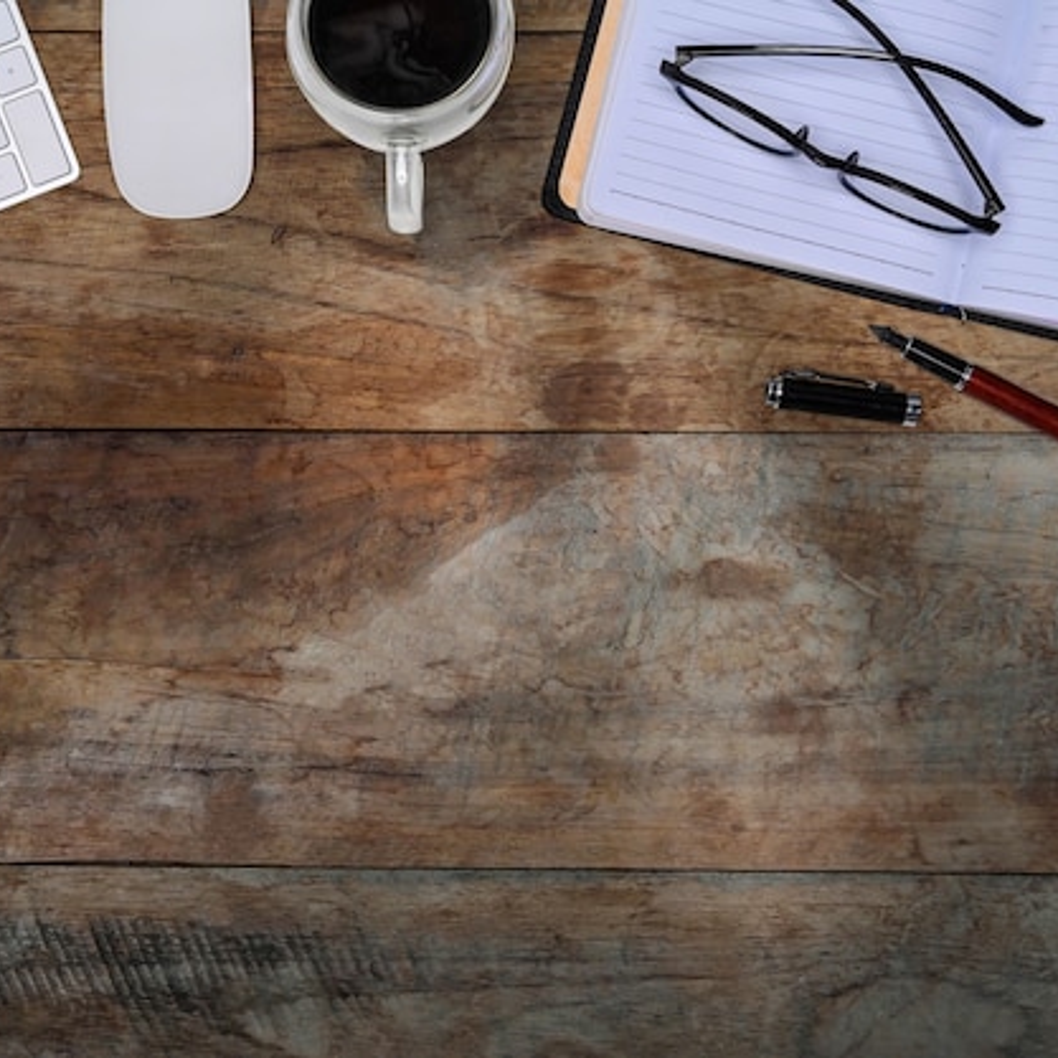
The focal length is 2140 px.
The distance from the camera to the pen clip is 83 cm.
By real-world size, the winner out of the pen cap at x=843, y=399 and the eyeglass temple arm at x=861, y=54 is the eyeglass temple arm.
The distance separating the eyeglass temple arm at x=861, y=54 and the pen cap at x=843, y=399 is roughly 13 cm.
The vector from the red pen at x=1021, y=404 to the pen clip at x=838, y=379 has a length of 7 cm.
